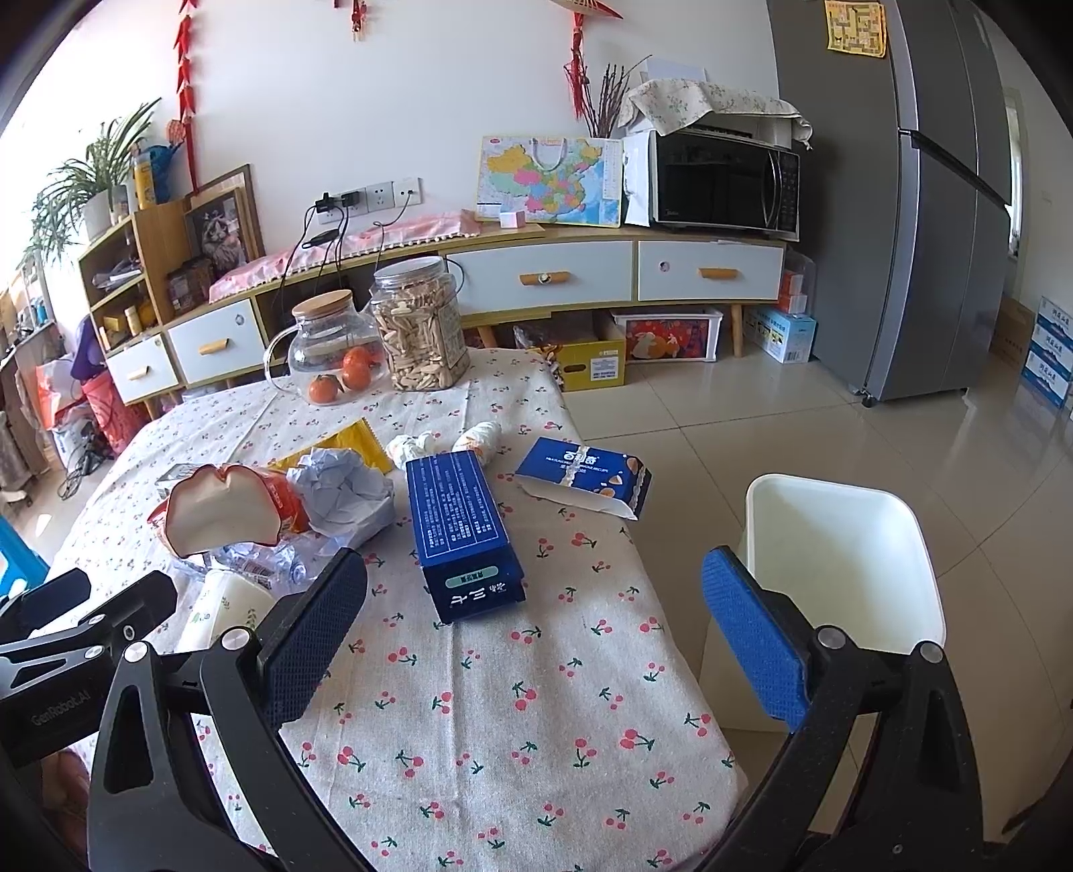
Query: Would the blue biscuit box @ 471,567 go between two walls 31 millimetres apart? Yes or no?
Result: No.
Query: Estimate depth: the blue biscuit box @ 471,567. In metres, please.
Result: The z-distance from the camera to the blue biscuit box @ 471,567 is 0.234 metres.
